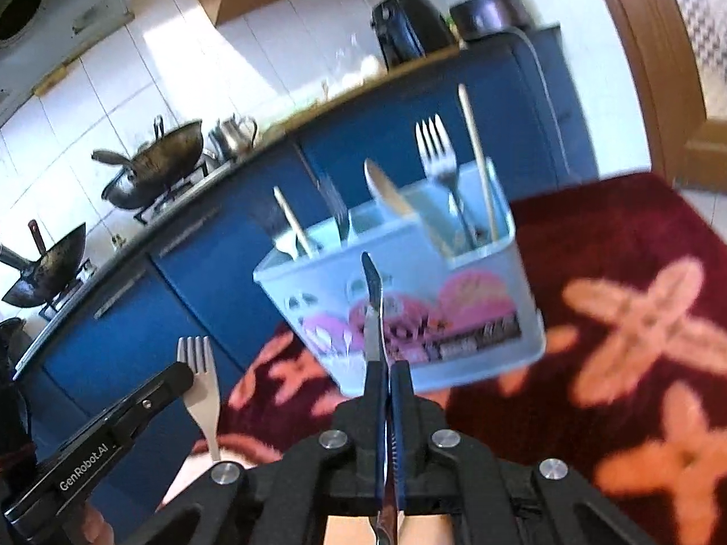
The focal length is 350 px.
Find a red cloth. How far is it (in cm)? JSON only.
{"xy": [674, 386], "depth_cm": 15.6}
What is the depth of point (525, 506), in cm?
6.1
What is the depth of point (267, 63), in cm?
103.3
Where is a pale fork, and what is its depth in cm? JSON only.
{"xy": [195, 351], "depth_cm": 19.8}
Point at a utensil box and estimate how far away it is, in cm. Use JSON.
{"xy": [463, 318], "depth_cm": 23.2}
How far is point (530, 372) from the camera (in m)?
0.235
